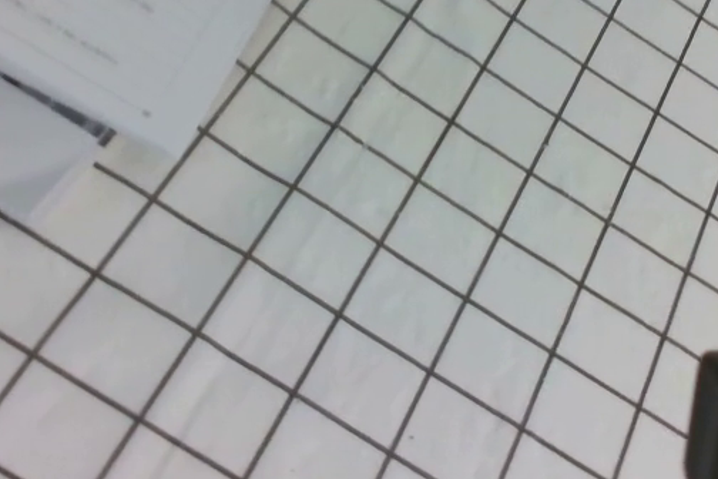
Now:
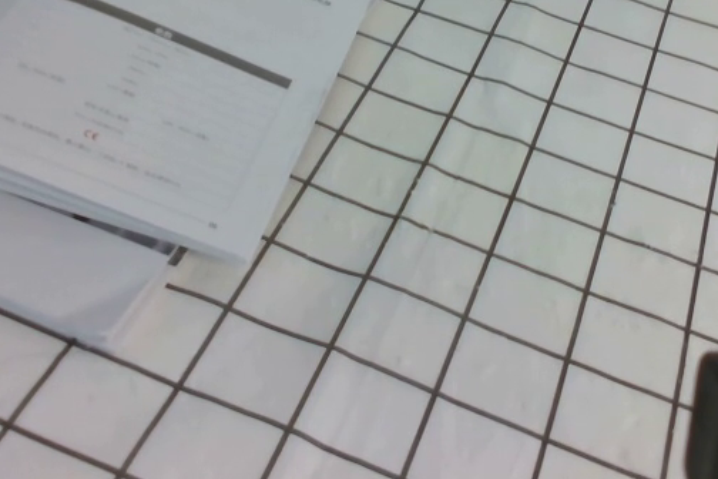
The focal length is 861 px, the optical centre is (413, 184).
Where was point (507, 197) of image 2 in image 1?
[447, 120]
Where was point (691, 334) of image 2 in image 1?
[583, 289]
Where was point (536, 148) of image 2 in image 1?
[486, 70]
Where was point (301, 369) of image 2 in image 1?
[216, 274]
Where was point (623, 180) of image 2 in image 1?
[562, 119]
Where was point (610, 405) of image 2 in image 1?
[493, 348]
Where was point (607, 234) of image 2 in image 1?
[532, 176]
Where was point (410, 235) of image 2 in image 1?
[344, 148]
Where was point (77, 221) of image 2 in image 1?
[8, 83]
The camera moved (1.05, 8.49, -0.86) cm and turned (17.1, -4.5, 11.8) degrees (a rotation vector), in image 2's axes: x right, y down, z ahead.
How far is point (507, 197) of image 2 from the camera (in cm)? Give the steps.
Match in image 1: (447, 120)
Lens distortion: small
With the camera's turn undone = (447, 120) rotated by (-17.1, 4.5, -11.8) degrees = (529, 366)
Shift in y = 366 - 197 = 169 px
Pixels from centre = 366 - 184 = 182 px
Depth = (focal length * move down - pixels from centre * move ahead) / shift = (861 * 8.49 - 182 * (-0.86)) / 169 = (7309.89 - (-156.52)) / 169 = 7466.41 / 169 = 44.2 cm
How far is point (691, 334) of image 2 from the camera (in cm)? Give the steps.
Match in image 1: (583, 289)
Lens distortion: small
With the camera's turn undone = (583, 289) rotated by (-17.1, 4.5, -11.8) degrees = (720, 522)
Shift in y = 522 - 334 = 188 px
Pixels from centre = 522 - 184 = 338 px
Depth = (focal length * move down - pixels from centre * move ahead) / shift = (861 * 8.49 - 338 * (-0.86)) / 188 = (7309.89 - (-290.68)) / 188 = 7600.57 / 188 = 40.4 cm
